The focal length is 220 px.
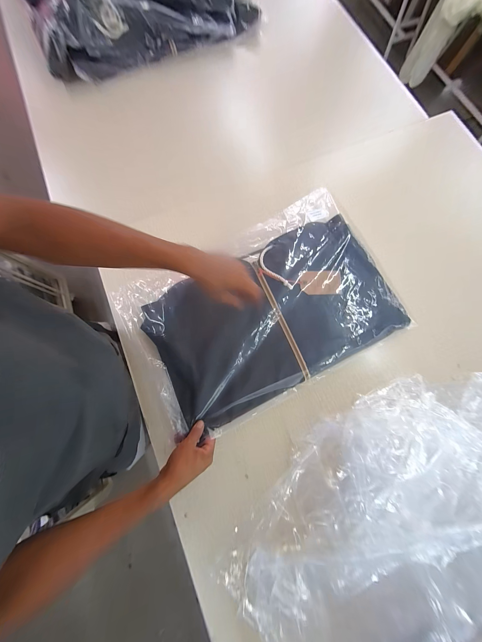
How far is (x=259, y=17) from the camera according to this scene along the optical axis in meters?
0.744

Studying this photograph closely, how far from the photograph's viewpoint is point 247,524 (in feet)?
1.476

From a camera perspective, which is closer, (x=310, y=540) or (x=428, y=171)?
(x=310, y=540)

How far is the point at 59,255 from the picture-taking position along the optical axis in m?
0.305

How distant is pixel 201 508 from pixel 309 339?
43.5cm

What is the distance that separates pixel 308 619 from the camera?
40.9cm

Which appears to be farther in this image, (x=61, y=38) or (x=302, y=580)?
(x=61, y=38)

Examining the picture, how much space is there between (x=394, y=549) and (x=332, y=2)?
161.1 centimetres

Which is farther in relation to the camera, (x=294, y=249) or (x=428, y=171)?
(x=428, y=171)

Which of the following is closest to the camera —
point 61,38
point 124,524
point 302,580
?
point 124,524

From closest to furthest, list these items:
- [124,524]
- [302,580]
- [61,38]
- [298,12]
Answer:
1. [124,524]
2. [302,580]
3. [61,38]
4. [298,12]

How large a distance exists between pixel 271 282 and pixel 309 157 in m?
0.861

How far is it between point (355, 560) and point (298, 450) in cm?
19.4

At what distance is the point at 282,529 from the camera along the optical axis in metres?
0.443

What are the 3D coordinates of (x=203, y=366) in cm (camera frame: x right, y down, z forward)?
(-8.3, 10.1, 48.0)

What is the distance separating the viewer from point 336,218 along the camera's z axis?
561mm

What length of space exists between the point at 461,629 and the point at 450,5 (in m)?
2.843

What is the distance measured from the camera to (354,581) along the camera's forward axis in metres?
0.393

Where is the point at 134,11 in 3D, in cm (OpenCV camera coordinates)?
(-32.7, -95.0, 66.4)

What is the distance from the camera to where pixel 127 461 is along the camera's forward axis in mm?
453

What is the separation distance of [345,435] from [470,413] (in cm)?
28.9

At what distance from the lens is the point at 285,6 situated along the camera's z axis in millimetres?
791

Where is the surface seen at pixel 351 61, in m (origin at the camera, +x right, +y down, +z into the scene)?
(0.405, -0.954, 0.794)
